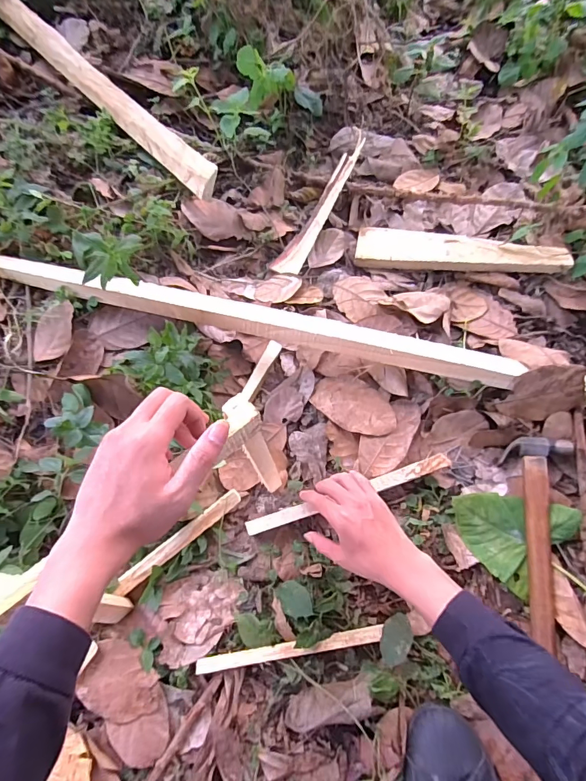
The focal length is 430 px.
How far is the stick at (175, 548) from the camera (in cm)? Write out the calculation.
Endpoints: (113, 593), (238, 492)
Physical size ≈ 21.4 cm
Size in pixels = sqrt((238 - 113)^2 + (593 - 492)^2) = 161 px
Distance = focal length * physical size / size in pixels = 430 * 21.4 / 161 = 57.2 cm
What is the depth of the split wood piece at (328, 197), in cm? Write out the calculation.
Endpoints: (365, 136), (275, 272)
Physical size ≈ 28.9 cm
Size in pixels = sqrt((365 - 275)^2 + (272 - 136)^2) = 163 px
Distance = focal length * physical size / size in pixels = 430 * 28.9 / 163 = 76.2 cm
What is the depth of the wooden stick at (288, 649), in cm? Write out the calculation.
Endpoints: (195, 668), (381, 632)
Physical size ≈ 23.2 cm
Size in pixels = sqrt((381 - 195)^2 + (668 - 632)^2) = 189 px
Distance = focal length * physical size / size in pixels = 430 * 23.2 / 189 = 52.8 cm
